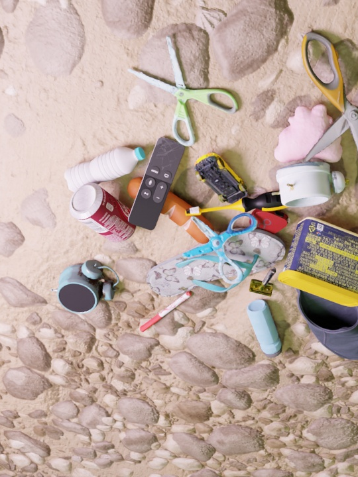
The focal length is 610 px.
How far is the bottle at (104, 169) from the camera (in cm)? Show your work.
Opposite edges: (66, 183), (144, 151)
Actual size across the line of sight ≈ 13.4 cm
Size in the image = √((144 - 66)² + (183 - 151)²) = 84 px
Depth = focal length × actual size / size in the image = 610 × 13.4 / 84 = 97.3 cm
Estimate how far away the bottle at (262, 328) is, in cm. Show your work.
Opposite edges: (254, 300), (275, 356)
Actual size across the line of sight ≈ 11.2 cm
Size in the image = √((275 - 254)² + (356 - 300)²) = 60 px
Depth = focal length × actual size / size in the image = 610 × 11.2 / 60 = 113.9 cm
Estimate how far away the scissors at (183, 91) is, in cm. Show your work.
Opposite edges: (167, 36), (232, 113)
Actual size across the line of sight ≈ 15.1 cm
Size in the image = √((232 - 167)² + (113 - 36)²) = 101 px
Depth = focal length × actual size / size in the image = 610 × 15.1 / 101 = 91.2 cm
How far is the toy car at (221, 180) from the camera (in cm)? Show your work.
Opposite edges: (200, 157), (240, 199)
Actual size across the line of sight ≈ 9.3 cm
Size in the image = √((240 - 200)² + (199 - 157)²) = 58 px
Depth = focal length × actual size / size in the image = 610 × 9.3 / 58 = 97.8 cm
